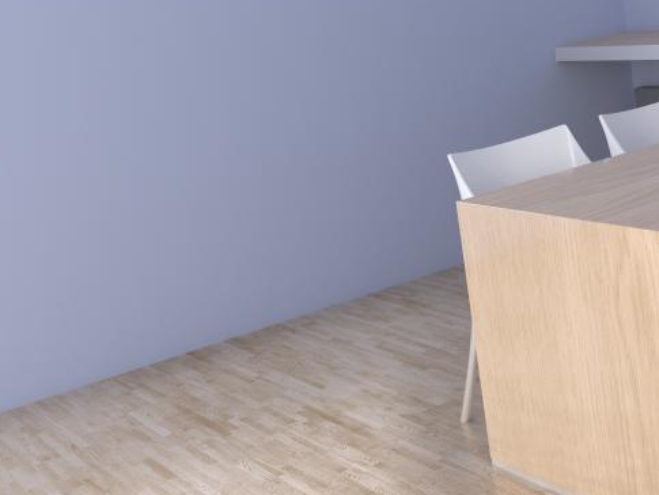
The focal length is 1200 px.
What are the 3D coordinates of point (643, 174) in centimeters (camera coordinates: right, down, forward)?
(80, -18, 302)

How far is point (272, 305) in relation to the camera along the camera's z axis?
4775 mm

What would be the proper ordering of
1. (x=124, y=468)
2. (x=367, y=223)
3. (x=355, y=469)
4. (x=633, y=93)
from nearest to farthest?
(x=355, y=469) < (x=124, y=468) < (x=367, y=223) < (x=633, y=93)

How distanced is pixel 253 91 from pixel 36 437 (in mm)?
1513

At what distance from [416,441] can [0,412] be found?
5.30ft

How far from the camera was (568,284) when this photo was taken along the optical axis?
2752 millimetres

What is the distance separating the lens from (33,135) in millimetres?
4207

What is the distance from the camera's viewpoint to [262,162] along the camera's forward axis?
4.68m

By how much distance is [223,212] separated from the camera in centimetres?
462

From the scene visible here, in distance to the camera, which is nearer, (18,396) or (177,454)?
(177,454)

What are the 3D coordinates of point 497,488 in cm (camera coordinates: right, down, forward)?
(43, 61, 307)

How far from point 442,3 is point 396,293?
4.04 ft

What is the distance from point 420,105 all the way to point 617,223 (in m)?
2.52

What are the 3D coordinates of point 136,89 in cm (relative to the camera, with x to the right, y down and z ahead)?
(-70, -57, 438)

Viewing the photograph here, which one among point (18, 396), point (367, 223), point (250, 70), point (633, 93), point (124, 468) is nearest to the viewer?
point (124, 468)

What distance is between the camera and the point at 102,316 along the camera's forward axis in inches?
174

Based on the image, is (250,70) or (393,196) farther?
(393,196)

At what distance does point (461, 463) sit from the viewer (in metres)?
3.26

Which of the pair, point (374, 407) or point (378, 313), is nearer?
point (374, 407)

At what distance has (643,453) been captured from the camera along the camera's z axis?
268 centimetres

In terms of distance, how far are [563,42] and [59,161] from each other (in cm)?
238

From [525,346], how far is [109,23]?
6.94 ft

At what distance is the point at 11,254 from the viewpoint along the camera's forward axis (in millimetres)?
4223
